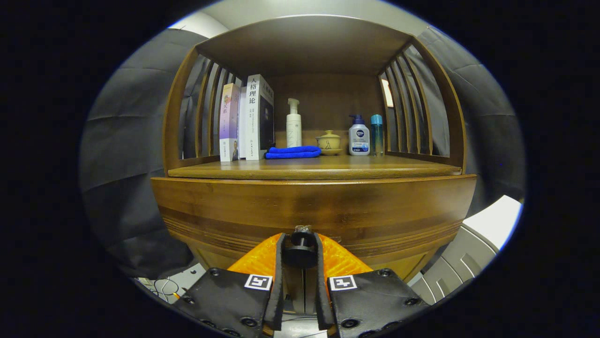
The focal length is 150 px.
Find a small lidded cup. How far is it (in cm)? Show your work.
Position in the image: (329, 141)
Endpoints: (317, 145), (340, 141)
Size in pixels = √((340 − 317)² + (145 − 141)²) = 23 px
Physical size ≈ 7.0 cm
Depth = focal length × physical size ÷ size in pixels = 150 × 7.0 ÷ 23 = 45.7 cm
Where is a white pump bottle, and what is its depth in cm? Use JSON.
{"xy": [293, 124], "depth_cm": 41.8}
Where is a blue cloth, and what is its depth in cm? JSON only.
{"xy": [293, 151], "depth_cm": 37.5}
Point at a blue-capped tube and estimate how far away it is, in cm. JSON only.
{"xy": [376, 134], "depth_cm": 41.4}
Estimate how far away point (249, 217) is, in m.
0.178
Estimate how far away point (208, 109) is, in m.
0.342
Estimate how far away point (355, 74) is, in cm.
45.0
